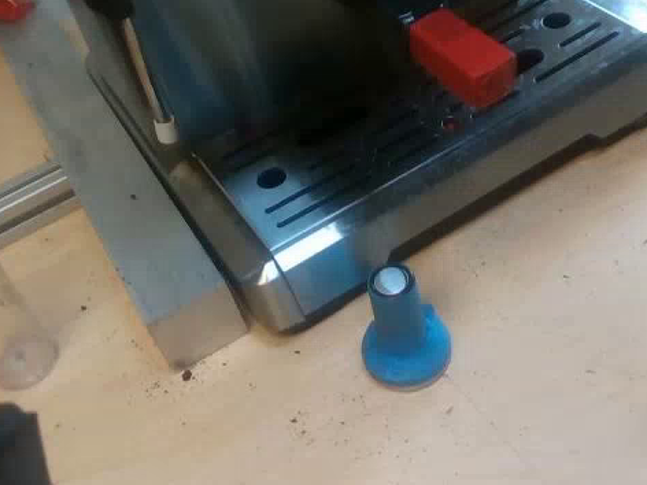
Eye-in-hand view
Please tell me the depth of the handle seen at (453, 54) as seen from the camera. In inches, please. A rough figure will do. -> Along the camera's viewing axis, the handle seen at (453, 54) is 13 inches out.
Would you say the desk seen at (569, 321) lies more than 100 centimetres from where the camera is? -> no
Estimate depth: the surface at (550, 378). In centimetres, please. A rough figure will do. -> The surface at (550, 378) is at a depth of 44 centimetres.
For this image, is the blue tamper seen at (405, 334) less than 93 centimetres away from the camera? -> yes
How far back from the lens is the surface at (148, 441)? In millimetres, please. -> In this image, the depth of the surface at (148, 441) is roughly 465 millimetres.
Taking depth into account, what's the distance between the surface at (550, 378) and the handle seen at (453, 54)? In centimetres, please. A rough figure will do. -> The estimated distance from the handle seen at (453, 54) to the surface at (550, 378) is 20 centimetres.
